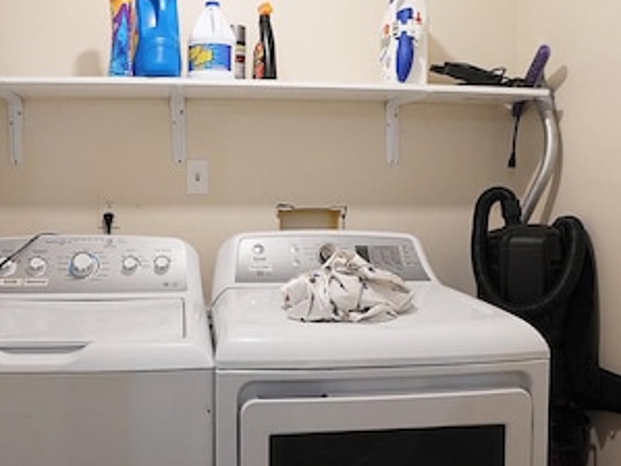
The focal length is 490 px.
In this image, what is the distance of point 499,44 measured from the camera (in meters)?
1.93

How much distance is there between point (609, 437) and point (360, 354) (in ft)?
3.16

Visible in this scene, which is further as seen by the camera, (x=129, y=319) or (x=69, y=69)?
(x=69, y=69)

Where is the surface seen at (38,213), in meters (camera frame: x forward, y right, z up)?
(1.61, -0.99, 0.07)

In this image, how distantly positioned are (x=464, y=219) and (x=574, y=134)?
468 millimetres

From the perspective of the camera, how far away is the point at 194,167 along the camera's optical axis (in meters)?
1.72

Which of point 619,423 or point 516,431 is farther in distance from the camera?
point 619,423

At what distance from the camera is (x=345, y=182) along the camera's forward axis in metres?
1.86

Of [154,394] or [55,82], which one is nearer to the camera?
[154,394]

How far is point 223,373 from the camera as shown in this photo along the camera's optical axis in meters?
1.03

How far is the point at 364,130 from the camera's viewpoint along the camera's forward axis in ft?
6.08

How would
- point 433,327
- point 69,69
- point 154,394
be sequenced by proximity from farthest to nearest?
point 69,69 > point 433,327 > point 154,394

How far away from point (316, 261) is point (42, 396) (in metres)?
0.84

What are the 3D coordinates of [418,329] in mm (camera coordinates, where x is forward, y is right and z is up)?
(1155, 221, -205)

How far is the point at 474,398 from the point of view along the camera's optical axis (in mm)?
1144

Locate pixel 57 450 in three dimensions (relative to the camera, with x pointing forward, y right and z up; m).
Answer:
(0.96, -0.52, -0.44)

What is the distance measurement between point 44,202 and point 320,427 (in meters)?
1.23

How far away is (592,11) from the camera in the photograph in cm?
157

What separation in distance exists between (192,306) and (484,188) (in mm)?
1242

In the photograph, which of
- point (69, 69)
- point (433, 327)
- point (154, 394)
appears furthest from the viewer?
point (69, 69)

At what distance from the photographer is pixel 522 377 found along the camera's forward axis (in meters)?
1.20

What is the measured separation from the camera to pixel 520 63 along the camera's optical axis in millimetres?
1916

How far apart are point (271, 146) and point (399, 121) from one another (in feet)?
1.64
